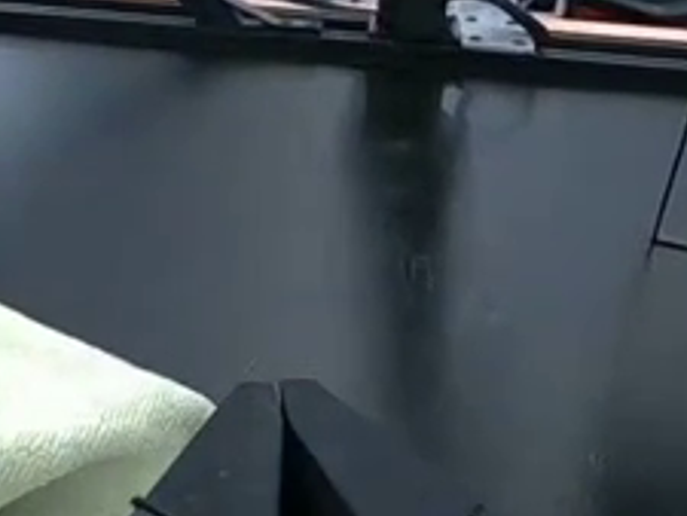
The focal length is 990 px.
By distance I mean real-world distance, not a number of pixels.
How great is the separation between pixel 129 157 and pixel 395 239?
15.8 centimetres

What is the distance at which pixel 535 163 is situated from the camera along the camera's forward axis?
0.591 m

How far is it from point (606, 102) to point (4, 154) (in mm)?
405

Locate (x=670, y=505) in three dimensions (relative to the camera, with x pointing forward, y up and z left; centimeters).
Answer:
(34.3, -8.0, -10.4)

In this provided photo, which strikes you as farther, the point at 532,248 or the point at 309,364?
the point at 532,248

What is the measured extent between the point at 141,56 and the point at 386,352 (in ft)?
1.268

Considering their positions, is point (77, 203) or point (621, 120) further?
point (621, 120)

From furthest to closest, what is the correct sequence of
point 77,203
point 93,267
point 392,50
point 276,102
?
point 392,50
point 276,102
point 77,203
point 93,267

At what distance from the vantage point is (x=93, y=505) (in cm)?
27.2

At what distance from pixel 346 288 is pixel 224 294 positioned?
0.180ft

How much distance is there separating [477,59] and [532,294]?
0.315 m

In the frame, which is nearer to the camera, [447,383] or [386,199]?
[447,383]

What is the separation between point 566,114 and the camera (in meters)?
0.671

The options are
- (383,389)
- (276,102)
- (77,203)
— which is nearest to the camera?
(383,389)

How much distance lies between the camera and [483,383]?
39.1cm

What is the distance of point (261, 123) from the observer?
60.6 centimetres

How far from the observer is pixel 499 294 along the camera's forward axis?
17.81 inches

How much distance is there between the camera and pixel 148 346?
38.0 cm

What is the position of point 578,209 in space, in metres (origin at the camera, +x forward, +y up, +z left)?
(0.541, 0.025, -0.119)

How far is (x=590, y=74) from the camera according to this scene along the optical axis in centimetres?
73.0

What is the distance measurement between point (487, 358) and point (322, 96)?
0.298 meters

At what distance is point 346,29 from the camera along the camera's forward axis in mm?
739

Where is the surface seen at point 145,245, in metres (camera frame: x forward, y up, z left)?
(0.452, 0.006, 0.093)
